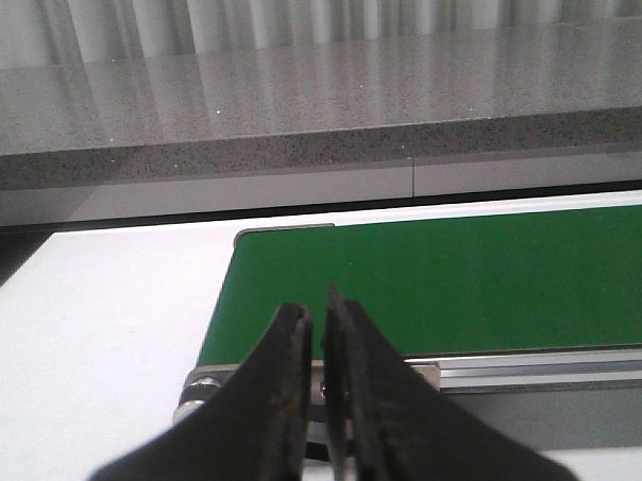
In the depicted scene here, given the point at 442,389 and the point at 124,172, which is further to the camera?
the point at 124,172

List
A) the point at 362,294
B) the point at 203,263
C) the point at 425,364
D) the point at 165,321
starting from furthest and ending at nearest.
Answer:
1. the point at 203,263
2. the point at 165,321
3. the point at 362,294
4. the point at 425,364

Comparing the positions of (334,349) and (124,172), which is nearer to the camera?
(334,349)

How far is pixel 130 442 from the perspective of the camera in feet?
1.08

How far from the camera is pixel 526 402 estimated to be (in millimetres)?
287

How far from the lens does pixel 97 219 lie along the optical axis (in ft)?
1.98

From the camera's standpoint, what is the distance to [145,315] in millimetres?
444

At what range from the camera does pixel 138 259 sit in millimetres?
532

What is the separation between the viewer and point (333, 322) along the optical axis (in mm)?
116

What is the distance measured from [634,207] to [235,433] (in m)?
0.41

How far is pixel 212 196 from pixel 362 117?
0.628 feet

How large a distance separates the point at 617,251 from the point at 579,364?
0.360 ft

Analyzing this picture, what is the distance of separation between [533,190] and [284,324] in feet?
1.76

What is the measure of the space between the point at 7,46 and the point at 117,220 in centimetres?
67.0

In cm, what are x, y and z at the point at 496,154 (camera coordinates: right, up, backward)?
(18.7, 9.2, -55.4)

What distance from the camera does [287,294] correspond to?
0.34 m

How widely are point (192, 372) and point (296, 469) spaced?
21.1 centimetres

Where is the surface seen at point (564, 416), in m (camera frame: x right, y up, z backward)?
(0.132, -0.095, -0.290)

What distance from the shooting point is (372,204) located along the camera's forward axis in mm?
592

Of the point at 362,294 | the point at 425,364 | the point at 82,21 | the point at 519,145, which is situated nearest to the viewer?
the point at 425,364

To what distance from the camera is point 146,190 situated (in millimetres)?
583

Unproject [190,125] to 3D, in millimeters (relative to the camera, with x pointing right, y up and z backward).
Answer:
(-152, 134, -601)

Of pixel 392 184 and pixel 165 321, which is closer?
pixel 165 321
